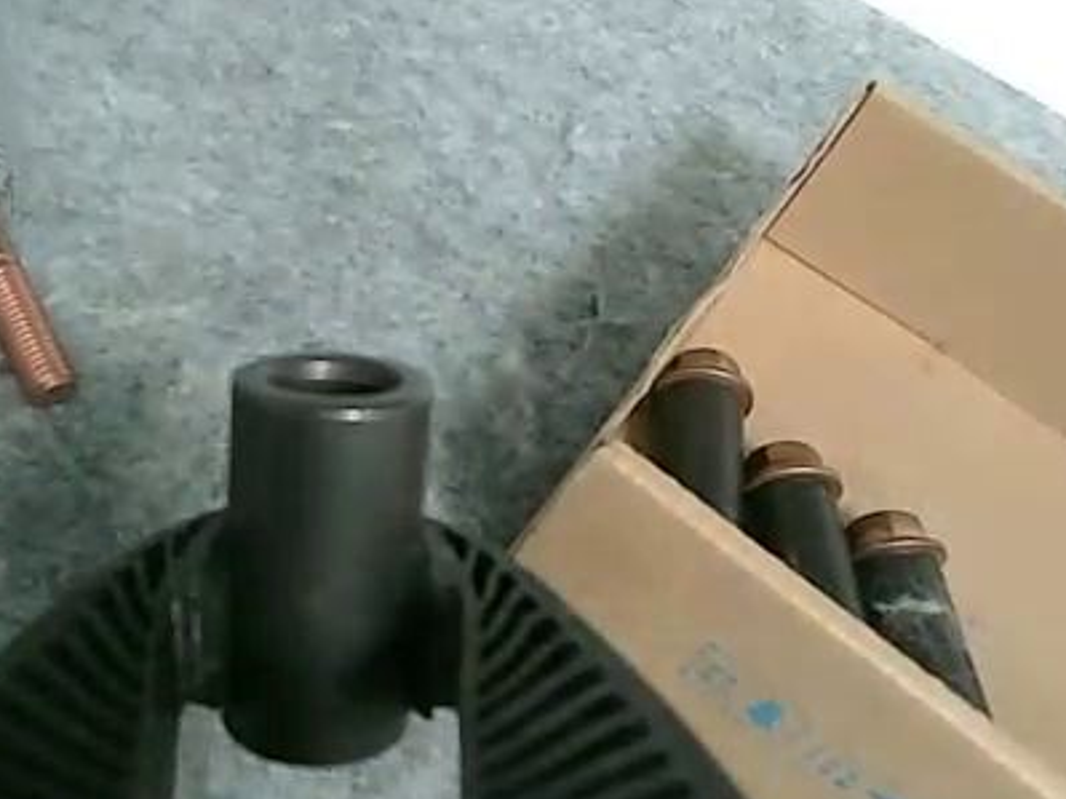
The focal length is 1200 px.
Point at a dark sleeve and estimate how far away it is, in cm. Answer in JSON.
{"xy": [329, 479], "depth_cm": 11.3}
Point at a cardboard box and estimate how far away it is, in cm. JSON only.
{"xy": [888, 730], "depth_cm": 17.0}
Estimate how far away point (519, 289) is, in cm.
26.4
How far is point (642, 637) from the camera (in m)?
0.190
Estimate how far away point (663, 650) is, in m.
0.188
